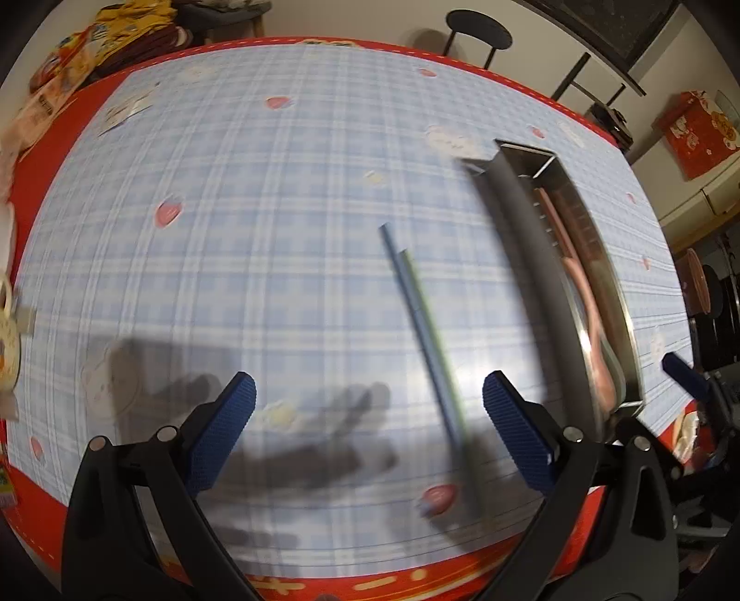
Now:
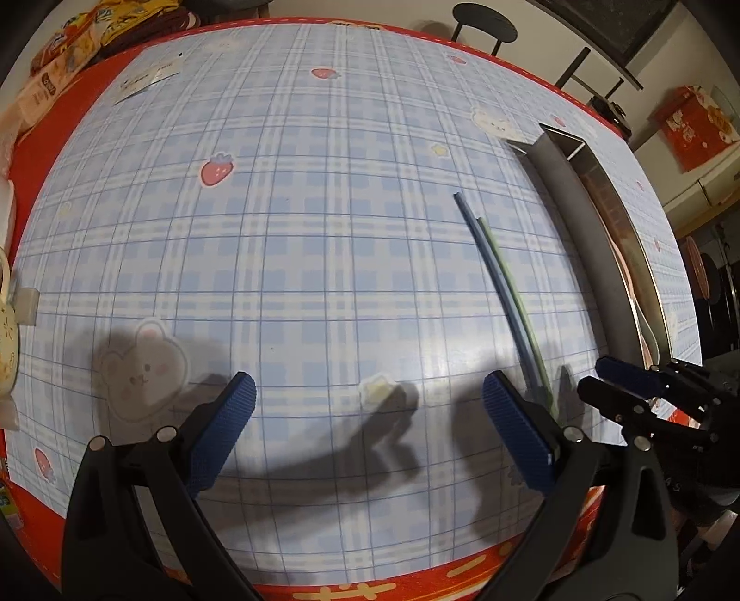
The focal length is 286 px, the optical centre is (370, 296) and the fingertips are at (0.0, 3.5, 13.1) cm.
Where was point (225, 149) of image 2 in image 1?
[177, 190]
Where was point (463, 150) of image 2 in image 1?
[404, 176]
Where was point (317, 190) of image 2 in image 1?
[245, 231]
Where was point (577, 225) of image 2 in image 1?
[531, 250]
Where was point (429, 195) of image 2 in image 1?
[354, 229]
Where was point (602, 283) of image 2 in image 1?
[554, 314]
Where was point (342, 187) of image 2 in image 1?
[267, 227]
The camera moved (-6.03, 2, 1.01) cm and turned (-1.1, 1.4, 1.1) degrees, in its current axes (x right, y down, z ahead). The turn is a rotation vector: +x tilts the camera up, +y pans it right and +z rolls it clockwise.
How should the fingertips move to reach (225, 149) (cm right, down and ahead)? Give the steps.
Match in image 1: (177, 190)
Lens distortion: too large to triangulate
Depth ≈ 17.0 cm
Right of the camera ≈ -10.7 cm
Down from the camera ≈ -10.8 cm
Offset = (right, down, depth) - fingertips = (-10.7, -10.8, 17.0) - (0.0, 3.5, 13.1) = (-10.7, -14.3, 3.9) cm
Would the fingertips close on that exact spot? no
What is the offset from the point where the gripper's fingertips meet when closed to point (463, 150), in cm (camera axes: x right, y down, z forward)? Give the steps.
Match in image 1: (404, 176)
Lens distortion: too large to triangulate
Depth ≈ 21.8 cm
Right of the camera ≈ 8.2 cm
Down from the camera ≈ -12.8 cm
Offset = (right, down, depth) - fingertips = (8.2, -12.8, 21.8) - (0.0, 3.5, 13.1) = (8.2, -16.3, 8.7) cm
Would the fingertips close on that exact spot? no
